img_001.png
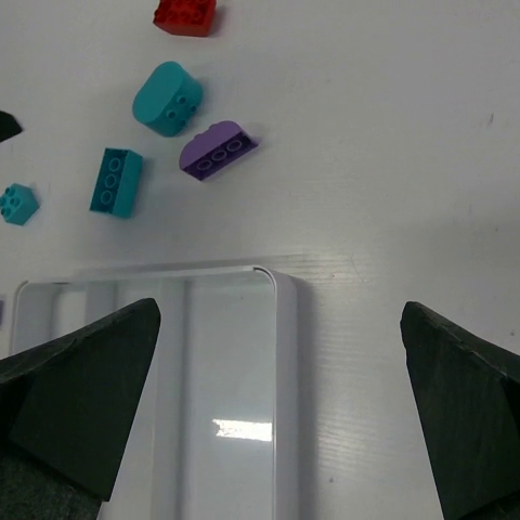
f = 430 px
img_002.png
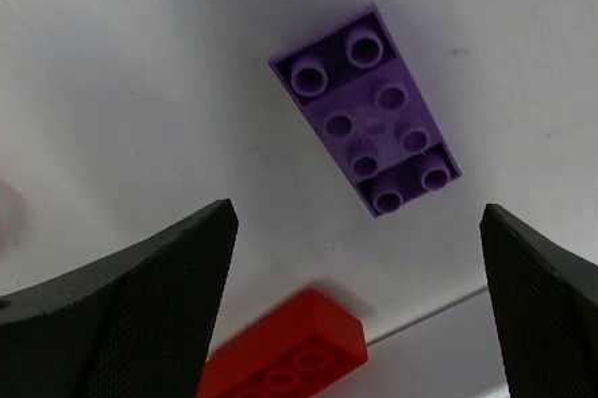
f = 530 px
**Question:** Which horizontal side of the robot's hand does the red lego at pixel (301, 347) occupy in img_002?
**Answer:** Left.

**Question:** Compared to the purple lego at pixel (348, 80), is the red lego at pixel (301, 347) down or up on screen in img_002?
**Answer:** Down.

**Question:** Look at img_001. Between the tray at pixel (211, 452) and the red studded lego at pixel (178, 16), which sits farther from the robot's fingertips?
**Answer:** The red studded lego.

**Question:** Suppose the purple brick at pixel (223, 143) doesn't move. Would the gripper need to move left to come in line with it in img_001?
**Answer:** Yes.

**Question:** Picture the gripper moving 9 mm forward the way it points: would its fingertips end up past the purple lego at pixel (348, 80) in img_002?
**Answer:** No.

